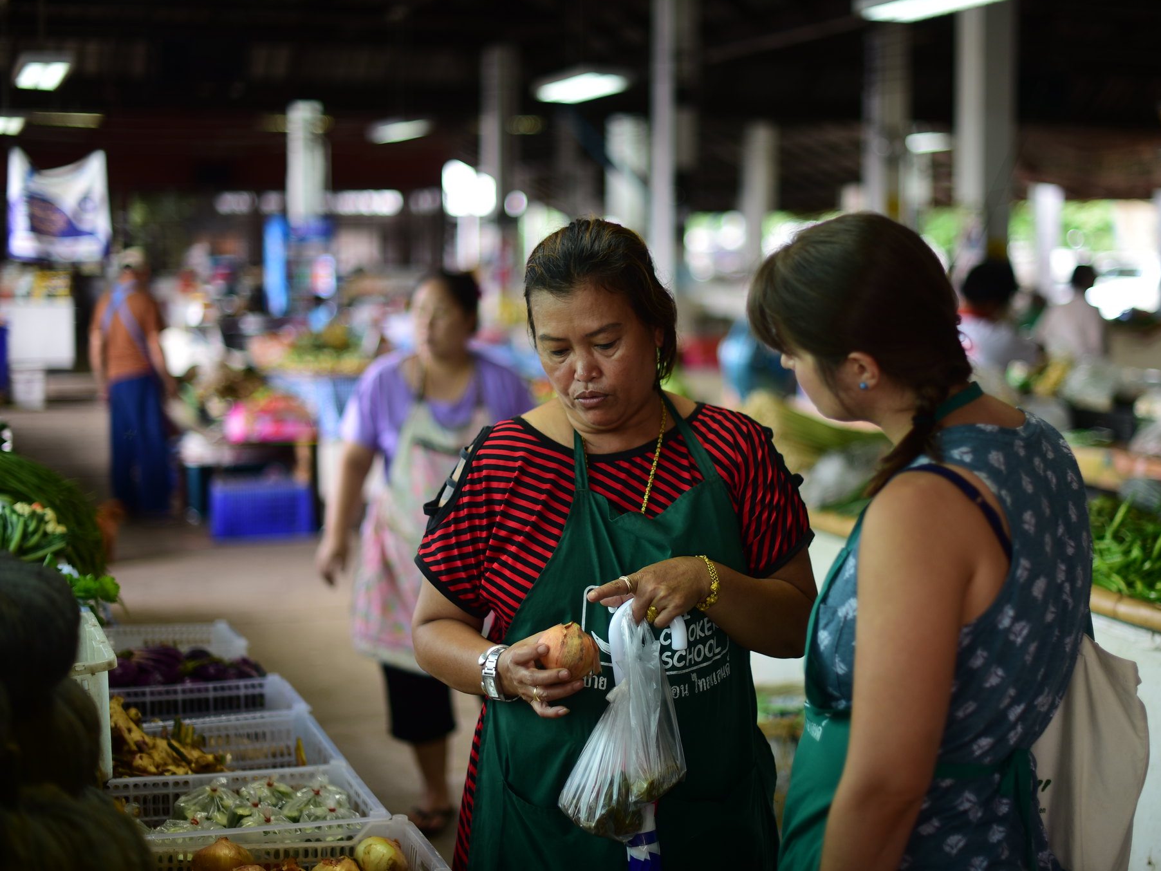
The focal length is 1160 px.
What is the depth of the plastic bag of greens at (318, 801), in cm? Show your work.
Opposite edges: (280, 808), (350, 801)
Real size ≈ 14.0 cm
Apparent size = √((350 - 280)² + (808 - 801)²) = 70 px
Depth = focal length × real size / apparent size = 1160 × 14.0 / 70 = 232.0 cm
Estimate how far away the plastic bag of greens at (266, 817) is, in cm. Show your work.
Opposite edges: (235, 825), (291, 821)
Real size ≈ 10.8 cm
Apparent size = √((291 - 235)² + (825 - 821)²) = 56 px
Depth = focal length × real size / apparent size = 1160 × 10.8 / 56 = 223.7 cm
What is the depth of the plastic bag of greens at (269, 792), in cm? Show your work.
Opposite edges: (240, 788), (293, 797)
Real size ≈ 11.1 cm
Apparent size = √((293 - 240)² + (797 - 788)²) = 54 px
Depth = focal length × real size / apparent size = 1160 × 11.1 / 54 = 238.4 cm
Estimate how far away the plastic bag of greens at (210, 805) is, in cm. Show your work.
Opposite edges: (176, 800), (239, 800)
Real size ≈ 12.6 cm
Apparent size = 239 - 176 = 63 px
Depth = focal length × real size / apparent size = 1160 × 12.6 / 63 = 232.0 cm
